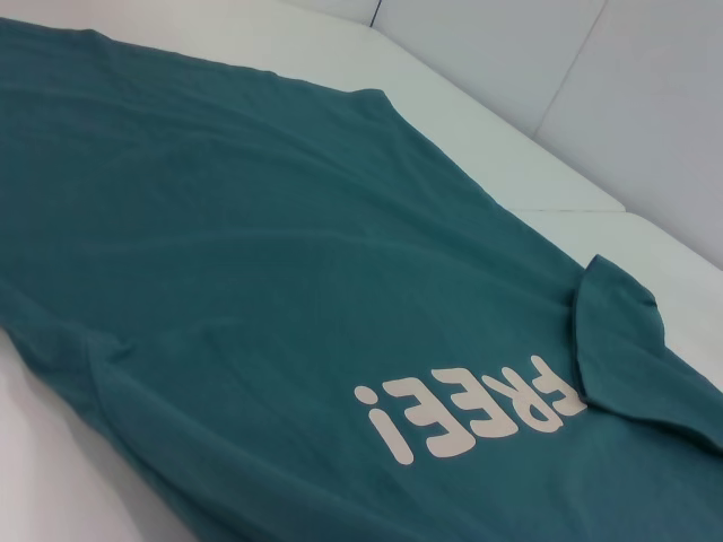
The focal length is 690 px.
- range to the spot at (538, 260): 24.1 in
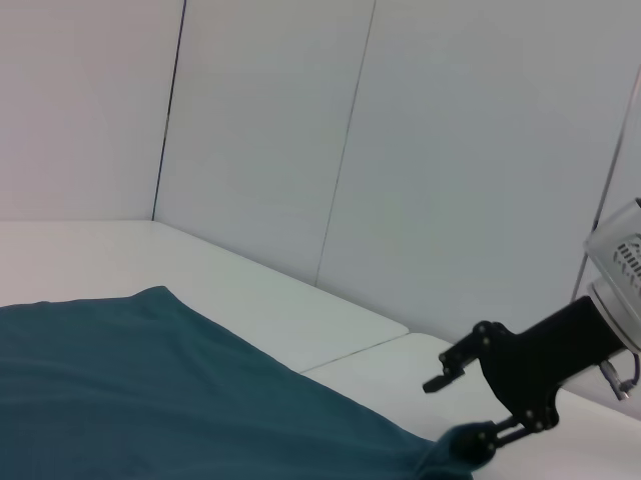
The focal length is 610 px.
- range to the spot at (330, 175): 39.0 in
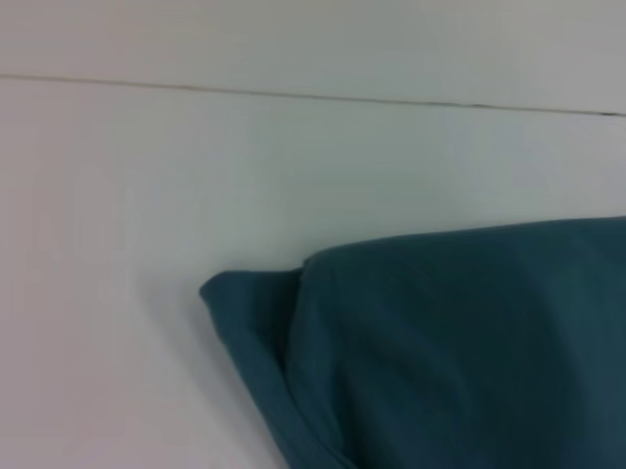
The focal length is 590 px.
- range to the spot at (548, 46): 17.1 in
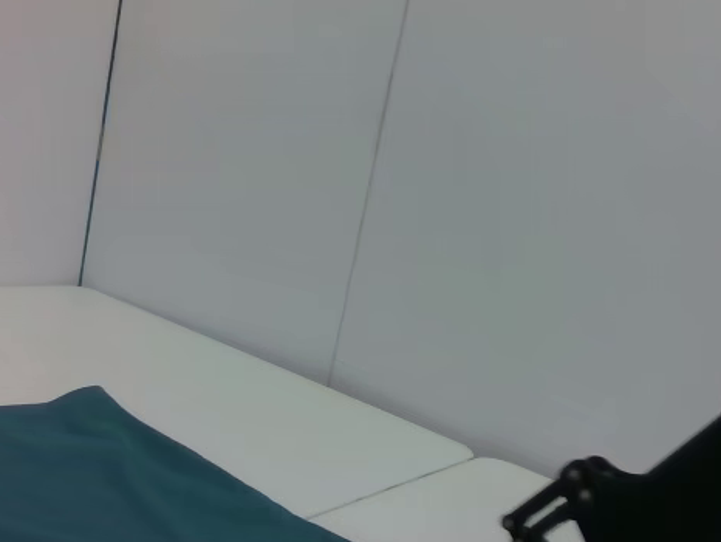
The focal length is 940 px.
- range to the spot at (659, 143): 33.1 in
